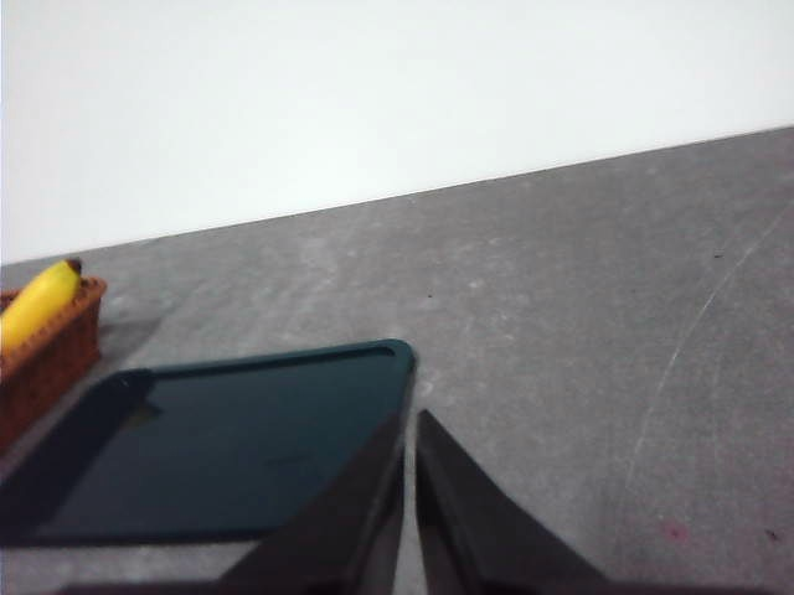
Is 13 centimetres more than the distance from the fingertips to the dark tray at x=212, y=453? No.
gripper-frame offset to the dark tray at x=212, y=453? Left: 12.3 centimetres, down: 14.8 centimetres, forward: 19.0 centimetres.
